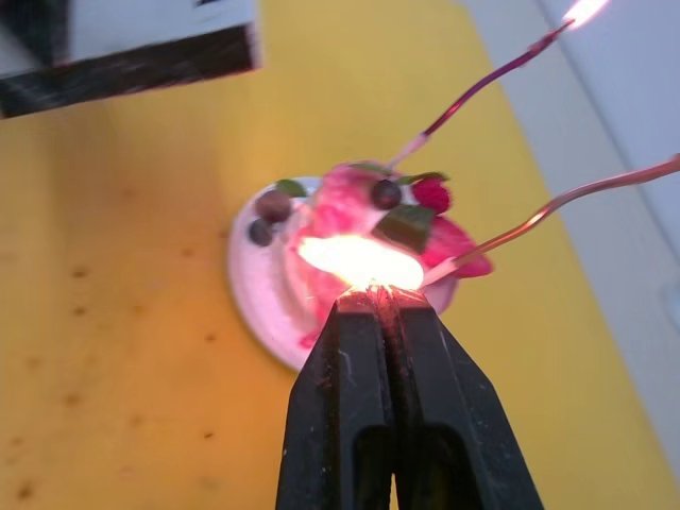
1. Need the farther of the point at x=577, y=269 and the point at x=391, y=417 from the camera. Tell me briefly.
The point at x=577, y=269, I'd say.
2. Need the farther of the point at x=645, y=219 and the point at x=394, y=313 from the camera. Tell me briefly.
The point at x=645, y=219, I'd say.
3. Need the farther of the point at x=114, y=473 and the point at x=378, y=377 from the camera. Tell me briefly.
The point at x=114, y=473, I'd say.
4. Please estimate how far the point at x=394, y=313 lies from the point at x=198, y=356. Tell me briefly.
About 0.124 m apart.
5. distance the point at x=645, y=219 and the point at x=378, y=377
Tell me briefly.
roughly 0.628 m
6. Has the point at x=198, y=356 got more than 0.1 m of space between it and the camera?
Yes
